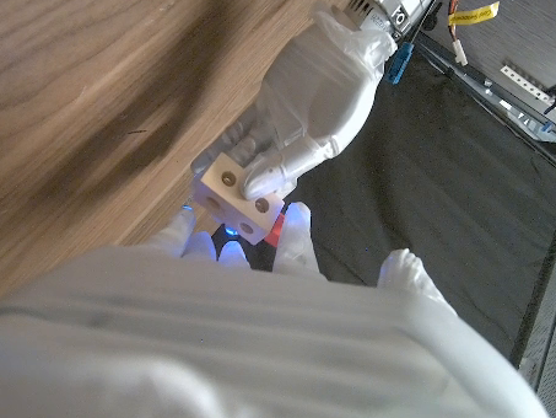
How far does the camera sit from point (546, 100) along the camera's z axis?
5.800ft

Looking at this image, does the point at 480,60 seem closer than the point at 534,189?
No

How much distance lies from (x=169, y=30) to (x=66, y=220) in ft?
0.575

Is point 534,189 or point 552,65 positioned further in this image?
point 552,65

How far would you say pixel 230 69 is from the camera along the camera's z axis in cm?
32.9

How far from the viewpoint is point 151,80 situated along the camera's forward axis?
234 millimetres

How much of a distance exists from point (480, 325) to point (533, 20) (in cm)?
170.3

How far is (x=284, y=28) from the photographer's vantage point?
389mm

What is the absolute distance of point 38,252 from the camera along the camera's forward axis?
0.751 feet

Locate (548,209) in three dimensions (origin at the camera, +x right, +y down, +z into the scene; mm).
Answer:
(855, 5, 904)

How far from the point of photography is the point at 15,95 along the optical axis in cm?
15.2

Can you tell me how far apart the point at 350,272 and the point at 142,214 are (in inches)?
21.87

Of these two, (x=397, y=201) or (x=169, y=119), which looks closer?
(x=169, y=119)

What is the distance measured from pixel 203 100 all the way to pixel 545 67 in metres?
2.225

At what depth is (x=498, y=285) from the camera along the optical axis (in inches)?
31.16

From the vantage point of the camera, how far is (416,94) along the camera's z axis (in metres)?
0.971

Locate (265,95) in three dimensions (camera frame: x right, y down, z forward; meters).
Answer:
(-0.012, -0.098, 0.260)

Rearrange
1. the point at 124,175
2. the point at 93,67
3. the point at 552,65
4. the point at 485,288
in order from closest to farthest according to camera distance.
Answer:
the point at 93,67 < the point at 124,175 < the point at 485,288 < the point at 552,65

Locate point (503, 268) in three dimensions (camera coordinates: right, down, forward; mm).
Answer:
(653, 162, 812)

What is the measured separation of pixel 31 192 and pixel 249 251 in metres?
0.530

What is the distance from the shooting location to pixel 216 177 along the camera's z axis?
22.4 centimetres

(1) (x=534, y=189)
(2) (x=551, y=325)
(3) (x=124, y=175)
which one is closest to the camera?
(3) (x=124, y=175)

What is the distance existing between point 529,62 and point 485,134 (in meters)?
1.222
